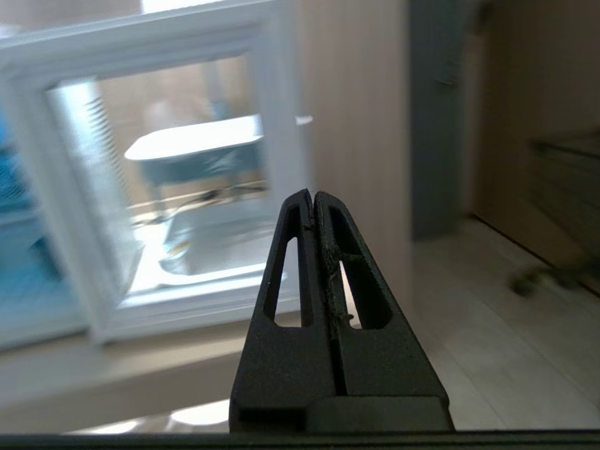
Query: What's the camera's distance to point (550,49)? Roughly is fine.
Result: roughly 1.9 m
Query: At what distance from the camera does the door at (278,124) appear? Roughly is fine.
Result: roughly 0.5 m
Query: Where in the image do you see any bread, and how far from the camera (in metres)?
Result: This photo doesn't show any bread.
